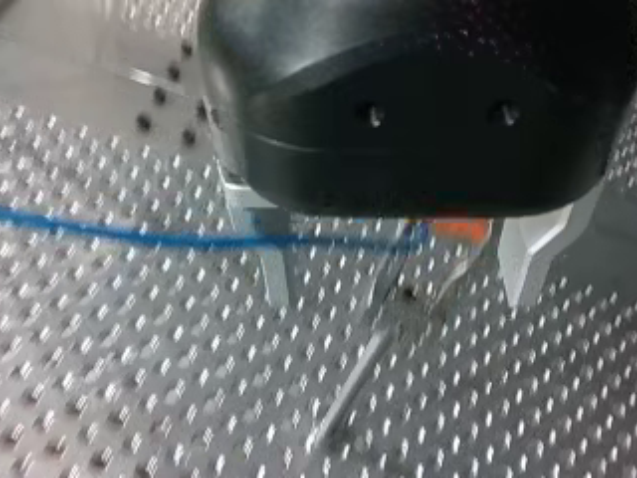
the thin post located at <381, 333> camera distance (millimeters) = 247
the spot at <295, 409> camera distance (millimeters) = 311
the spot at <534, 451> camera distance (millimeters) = 330
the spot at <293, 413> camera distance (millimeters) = 310
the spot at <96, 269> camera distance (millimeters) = 337
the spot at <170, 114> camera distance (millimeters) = 431
